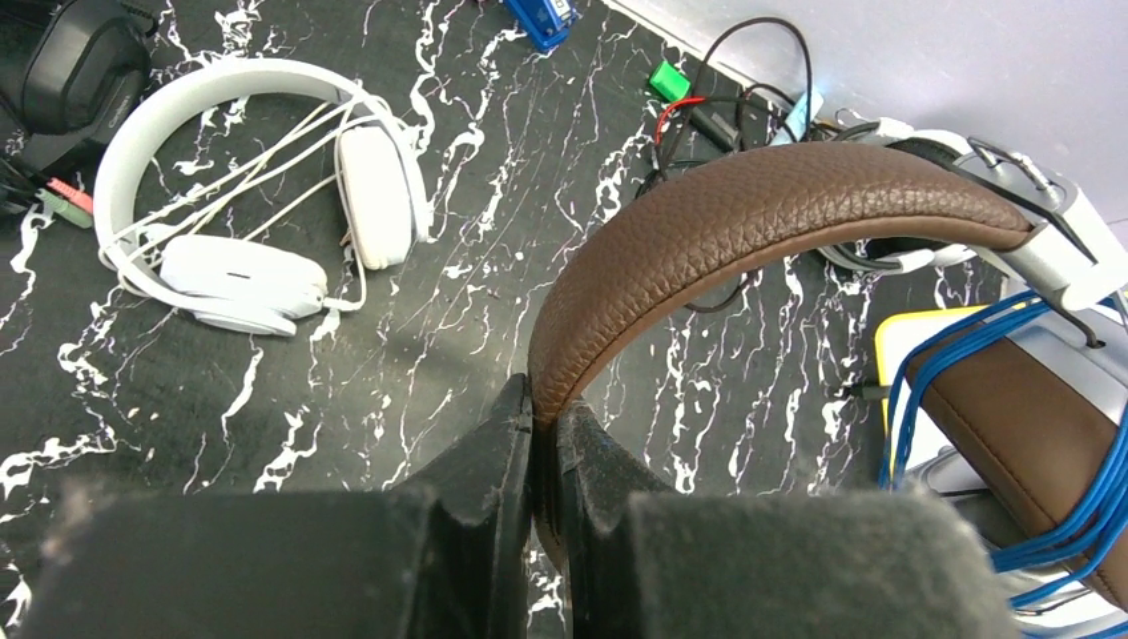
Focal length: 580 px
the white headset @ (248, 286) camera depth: 32 cm.
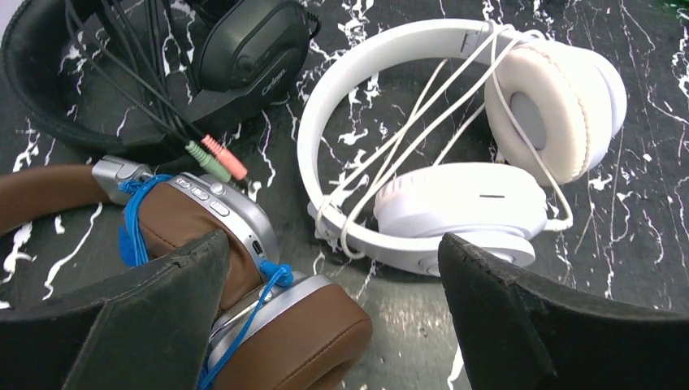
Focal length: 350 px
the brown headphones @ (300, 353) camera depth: 14 cm.
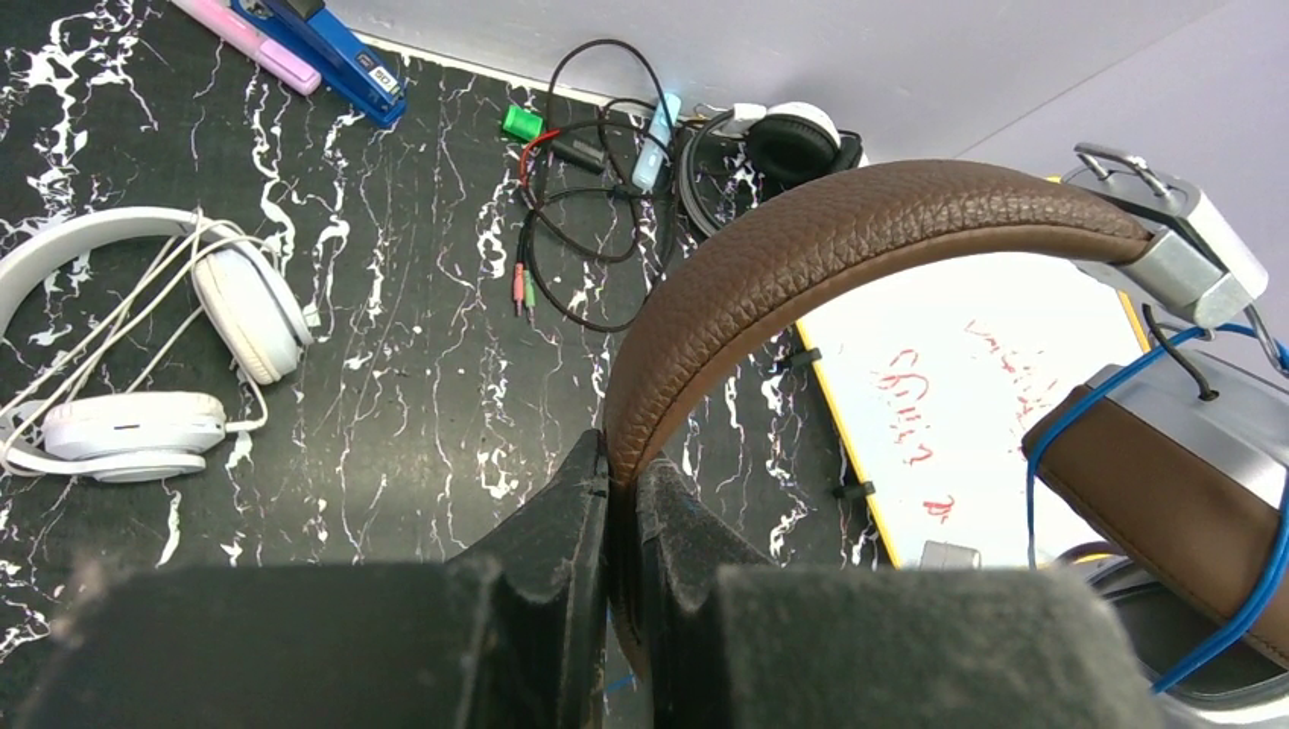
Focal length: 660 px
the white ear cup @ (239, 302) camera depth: 42 cm.
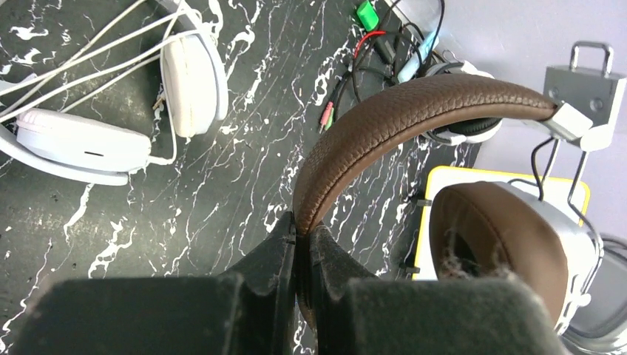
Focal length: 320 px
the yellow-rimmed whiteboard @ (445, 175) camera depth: 63 cm.
